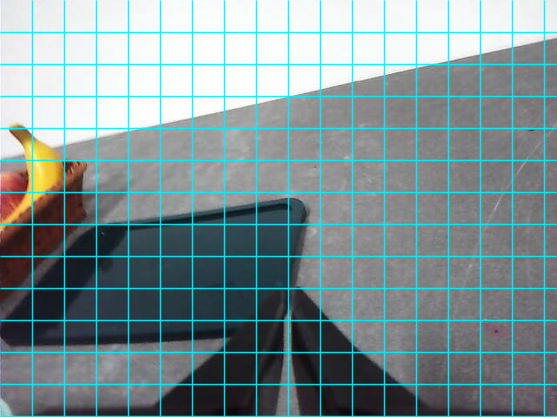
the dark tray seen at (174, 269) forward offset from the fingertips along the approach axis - 8.3 inches
